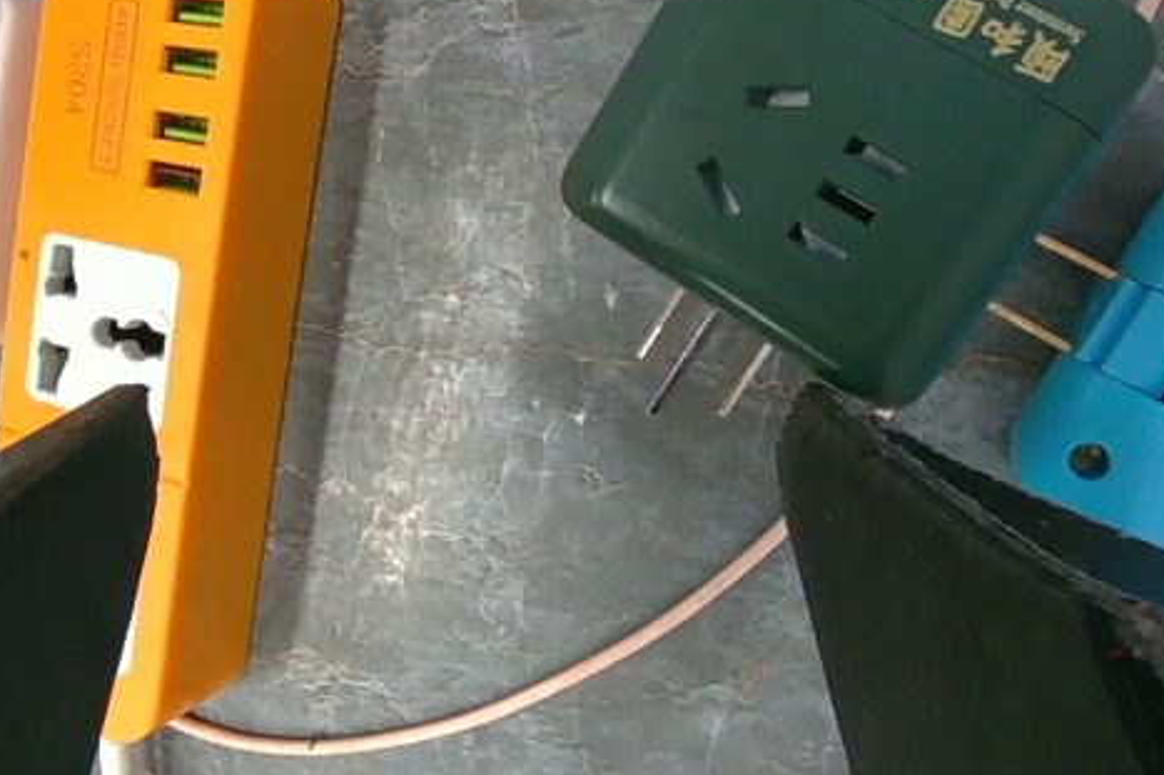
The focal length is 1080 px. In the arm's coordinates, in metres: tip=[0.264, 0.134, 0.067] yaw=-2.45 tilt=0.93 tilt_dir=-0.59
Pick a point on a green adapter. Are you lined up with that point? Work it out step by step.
Green adapter: at (868, 100)
Where the gripper would land, going straight down: (582, 368)
Offset right in the image ≈ 0.052 m
Offset up in the image ≈ 0.040 m
Image right, in the arm's axes = (cos(yaw), sin(yaw)) = (cos(-2.45), sin(-2.45)) = (-0.770, -0.638)
Image up, in the arm's axes = (-sin(yaw), cos(yaw)) = (0.638, -0.770)
Move = offset right × image right + offset up × image up = 0.052 × (-0.770, -0.638) + 0.040 × (0.638, -0.770) = (-0.015, -0.064) m
Target = tip + move = (0.264, 0.134) + (-0.015, -0.064) = (0.249, 0.070) m
Length of the move = √((-0.015)² + (-0.064)²) = 0.066 m
Lined up (within 0.02 m)? 0.066 ≥ 0.02, so no
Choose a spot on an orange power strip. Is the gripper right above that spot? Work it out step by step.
Orange power strip: at (185, 56)
Where the gripper would land, going straight down: (582, 368)
Offset right in the image ≈ -0.069 m
Offset up in the image ≈ 0.060 m
Image right, in the arm's axes = (cos(yaw), sin(yaw)) = (cos(-2.45), sin(-2.45)) = (-0.770, -0.638)
Image up, in the arm's axes = (-sin(yaw), cos(yaw)) = (0.638, -0.770)
Move = offset right × image right + offset up × image up = -0.069 × (-0.770, -0.638) + 0.060 × (0.638, -0.770) = (0.091, -0.002) m
Target = tip + move = (0.264, 0.134) + (0.091, -0.002) = (0.355, 0.132) m
Length of the move = √(0.091² + (-0.002)²) = 0.091 m
Lined up (within 0.02 m)? 0.091 ≥ 0.02, so no
